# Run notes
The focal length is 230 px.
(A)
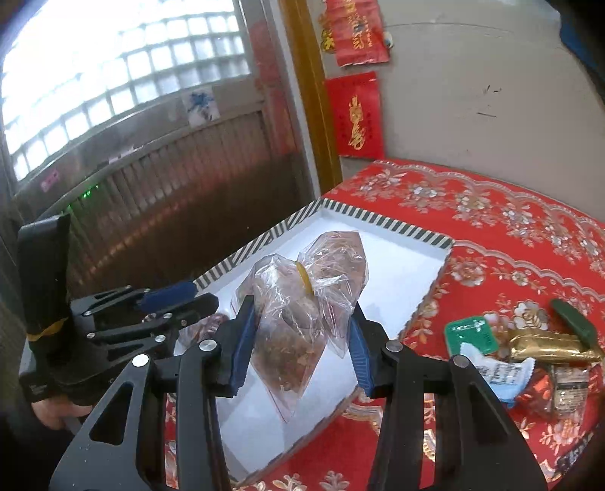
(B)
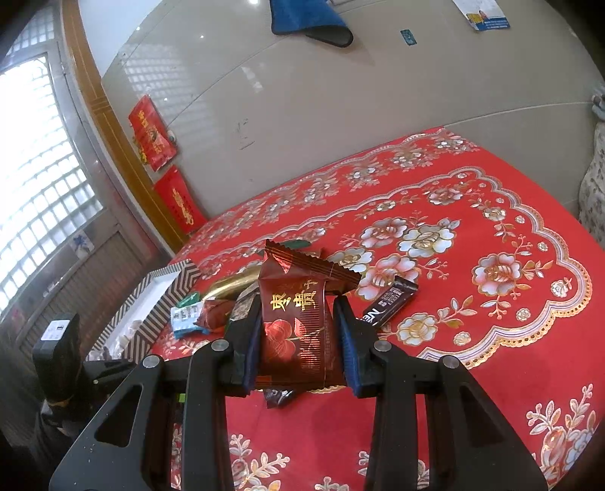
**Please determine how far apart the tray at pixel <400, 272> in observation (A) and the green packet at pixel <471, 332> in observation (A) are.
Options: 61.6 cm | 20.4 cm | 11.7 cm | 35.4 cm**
11.7 cm

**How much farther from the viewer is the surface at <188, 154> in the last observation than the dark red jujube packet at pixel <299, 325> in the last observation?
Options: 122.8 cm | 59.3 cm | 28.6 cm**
59.3 cm

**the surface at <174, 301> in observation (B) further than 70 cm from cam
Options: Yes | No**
No

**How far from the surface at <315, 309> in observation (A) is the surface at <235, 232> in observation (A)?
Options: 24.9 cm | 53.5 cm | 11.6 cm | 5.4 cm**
53.5 cm

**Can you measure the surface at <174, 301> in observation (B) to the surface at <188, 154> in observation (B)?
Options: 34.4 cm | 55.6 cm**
55.6 cm

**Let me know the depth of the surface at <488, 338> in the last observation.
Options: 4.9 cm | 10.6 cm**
10.6 cm

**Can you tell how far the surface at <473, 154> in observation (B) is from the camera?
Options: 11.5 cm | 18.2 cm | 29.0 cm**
29.0 cm

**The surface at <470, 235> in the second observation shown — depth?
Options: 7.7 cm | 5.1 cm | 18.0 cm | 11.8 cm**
18.0 cm

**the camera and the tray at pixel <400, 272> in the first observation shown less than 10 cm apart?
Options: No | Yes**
No

